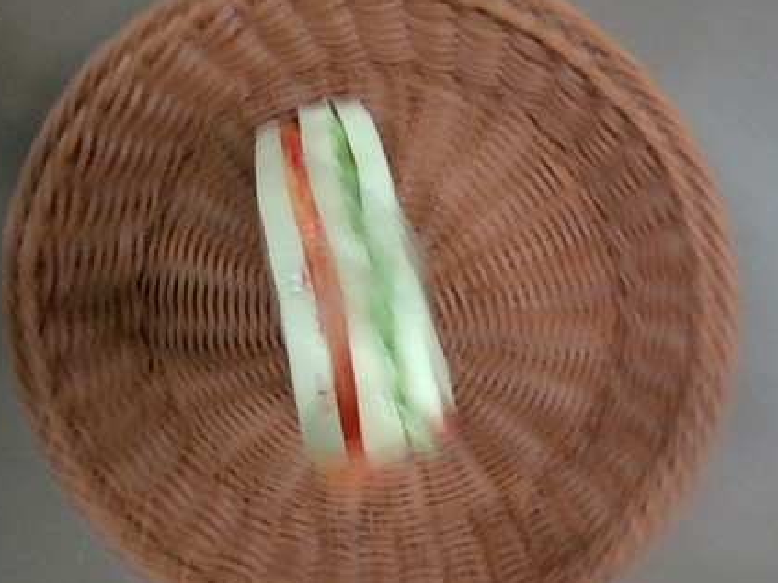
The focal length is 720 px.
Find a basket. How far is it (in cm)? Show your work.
Position in the image: (620, 427)
Opposite edges: (28, 408), (713, 190)
Apparent span = √((713 − 28)² + (408 − 190)²) = 719 px
Actual span ≈ 28.7 cm
Depth = focal length × actual span ÷ apparent span = 720 × 28.7 ÷ 719 = 28.7 cm
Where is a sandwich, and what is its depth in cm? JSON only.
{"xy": [348, 306], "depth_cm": 22.6}
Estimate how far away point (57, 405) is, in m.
0.285
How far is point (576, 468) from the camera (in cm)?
32.1
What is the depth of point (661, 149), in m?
0.278
